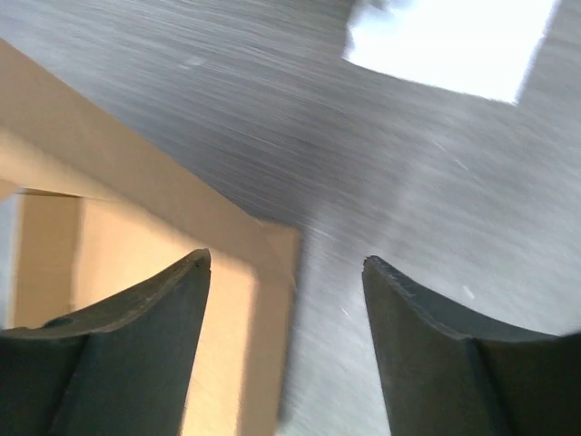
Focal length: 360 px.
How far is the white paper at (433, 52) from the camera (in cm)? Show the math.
Physical size ≈ 13.2 cm
Edges: (344, 52), (536, 52)
Size in pixels = 536 - 344 = 192 px
Distance = focal length × physical size / size in pixels = 360 × 13.2 / 192 = 24.8 cm
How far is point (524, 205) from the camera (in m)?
0.239
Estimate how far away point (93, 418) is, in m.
0.067
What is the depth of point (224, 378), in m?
0.314
